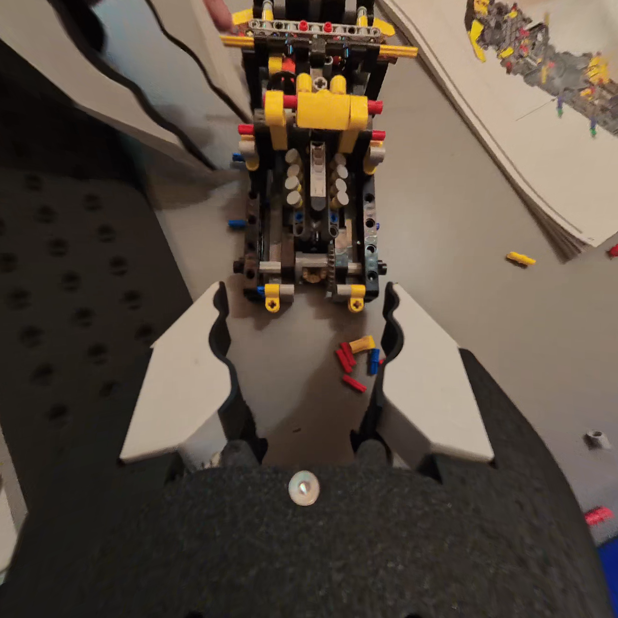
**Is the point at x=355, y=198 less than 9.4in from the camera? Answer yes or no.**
yes

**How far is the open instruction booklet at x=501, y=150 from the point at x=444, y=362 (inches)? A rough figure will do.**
8in

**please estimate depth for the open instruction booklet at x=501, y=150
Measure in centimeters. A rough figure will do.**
19cm

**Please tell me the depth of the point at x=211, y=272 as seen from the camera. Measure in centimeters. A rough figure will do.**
17cm

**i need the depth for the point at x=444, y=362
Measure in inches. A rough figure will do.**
3in

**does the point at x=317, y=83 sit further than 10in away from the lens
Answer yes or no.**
no

